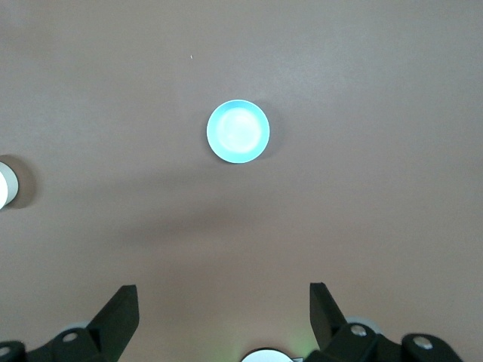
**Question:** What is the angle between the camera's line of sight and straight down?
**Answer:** 12 deg.

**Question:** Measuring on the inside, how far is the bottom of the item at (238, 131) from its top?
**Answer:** 2.2 cm.

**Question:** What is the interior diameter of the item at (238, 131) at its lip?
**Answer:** 11.1 cm.

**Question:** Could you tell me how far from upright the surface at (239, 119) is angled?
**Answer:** 82 deg.

